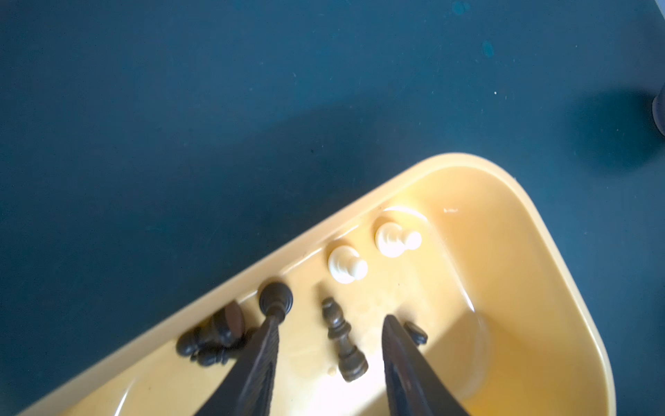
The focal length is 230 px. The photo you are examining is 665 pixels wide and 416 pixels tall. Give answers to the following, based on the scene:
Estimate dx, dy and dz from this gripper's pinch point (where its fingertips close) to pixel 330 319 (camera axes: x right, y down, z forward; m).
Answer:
(0.000, 0.013, 0.040)

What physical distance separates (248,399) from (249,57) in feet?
0.545

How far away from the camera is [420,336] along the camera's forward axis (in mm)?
144

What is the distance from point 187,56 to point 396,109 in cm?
14.1

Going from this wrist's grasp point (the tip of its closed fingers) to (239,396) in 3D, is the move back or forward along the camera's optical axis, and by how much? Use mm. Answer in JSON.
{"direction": "back", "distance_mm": 36}

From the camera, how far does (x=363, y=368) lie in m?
0.134

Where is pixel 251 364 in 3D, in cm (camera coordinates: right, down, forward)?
(-2.3, 4.5, 6.9)

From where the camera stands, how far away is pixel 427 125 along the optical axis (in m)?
0.179

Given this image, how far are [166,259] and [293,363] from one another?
91mm

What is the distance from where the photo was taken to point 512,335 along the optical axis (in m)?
0.147

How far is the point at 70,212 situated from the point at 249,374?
12.9cm

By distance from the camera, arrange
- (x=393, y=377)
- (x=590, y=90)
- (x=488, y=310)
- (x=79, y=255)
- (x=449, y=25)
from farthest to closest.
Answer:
(x=590, y=90), (x=449, y=25), (x=488, y=310), (x=79, y=255), (x=393, y=377)

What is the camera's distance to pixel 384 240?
15.3 cm

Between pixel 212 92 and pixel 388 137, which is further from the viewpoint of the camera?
pixel 388 137

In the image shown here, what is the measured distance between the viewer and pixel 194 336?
119mm

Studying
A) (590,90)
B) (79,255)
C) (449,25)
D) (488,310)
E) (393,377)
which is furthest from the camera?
(590,90)

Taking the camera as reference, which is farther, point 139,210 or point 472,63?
point 472,63

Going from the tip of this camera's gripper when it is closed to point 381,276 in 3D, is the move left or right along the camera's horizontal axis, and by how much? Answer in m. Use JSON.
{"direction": "right", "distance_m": 0.034}

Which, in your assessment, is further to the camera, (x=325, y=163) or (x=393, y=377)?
(x=325, y=163)

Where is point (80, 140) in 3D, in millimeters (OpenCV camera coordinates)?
(-133, -31, 124)

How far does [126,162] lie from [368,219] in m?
0.143

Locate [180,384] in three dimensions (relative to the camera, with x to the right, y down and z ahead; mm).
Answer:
(-78, 89, 122)

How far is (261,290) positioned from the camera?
0.444 ft

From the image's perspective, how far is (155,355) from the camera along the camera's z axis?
4.71 inches

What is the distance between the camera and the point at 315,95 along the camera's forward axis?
159mm

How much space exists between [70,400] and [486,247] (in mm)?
184

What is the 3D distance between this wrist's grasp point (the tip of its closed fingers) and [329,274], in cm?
5.2
